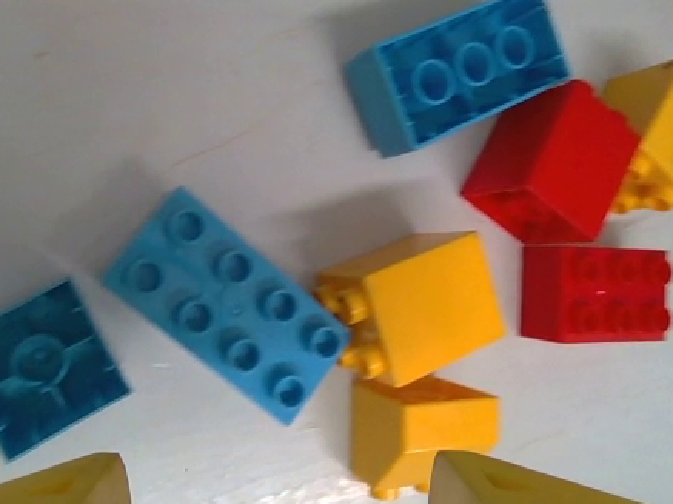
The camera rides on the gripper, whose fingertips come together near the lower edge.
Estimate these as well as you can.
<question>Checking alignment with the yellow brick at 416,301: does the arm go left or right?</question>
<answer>I'm going with right.</answer>
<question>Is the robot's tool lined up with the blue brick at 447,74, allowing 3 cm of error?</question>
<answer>no</answer>
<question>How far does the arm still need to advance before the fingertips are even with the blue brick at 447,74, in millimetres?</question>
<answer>112 mm more.</answer>
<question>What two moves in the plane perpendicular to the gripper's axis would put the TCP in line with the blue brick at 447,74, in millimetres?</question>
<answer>The sideways and vertical offset from the gripper's axis to the blue brick at 447,74 is 49 mm right and 44 mm up.</answer>
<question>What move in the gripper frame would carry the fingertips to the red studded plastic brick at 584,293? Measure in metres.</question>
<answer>Move 0.101 m right, 0.024 m down and 0.104 m forward.</answer>
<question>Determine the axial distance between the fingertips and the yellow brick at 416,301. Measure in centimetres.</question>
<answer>The yellow brick at 416,301 is 7.1 cm ahead.</answer>
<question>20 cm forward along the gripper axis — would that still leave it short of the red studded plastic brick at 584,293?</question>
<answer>no</answer>
